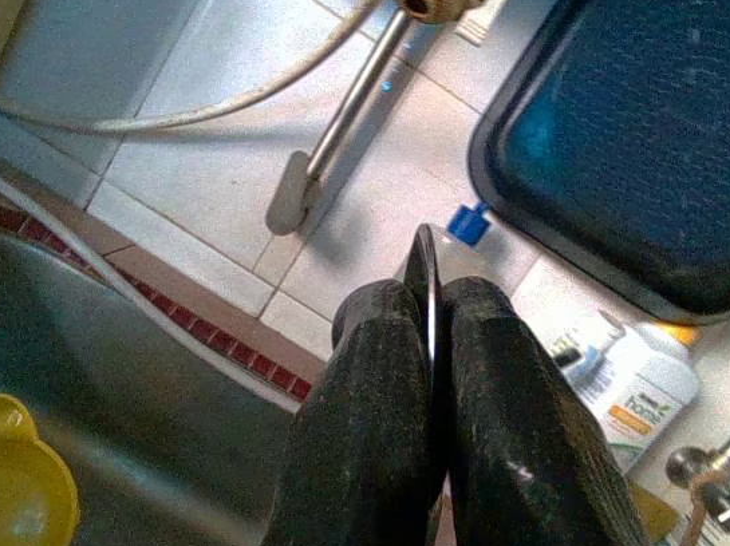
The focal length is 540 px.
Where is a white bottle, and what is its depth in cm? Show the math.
Position in the image: (643, 382)
Edges: (605, 352), (675, 416)
Size in pixels = √((675 - 605)² + (416 - 352)²) = 95 px
Actual size ≈ 7.5 cm
Depth = focal length × actual size / size in pixels = 540 × 7.5 / 95 = 42.6 cm
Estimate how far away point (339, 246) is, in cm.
50.3
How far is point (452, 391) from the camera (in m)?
0.069
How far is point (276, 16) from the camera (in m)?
0.467
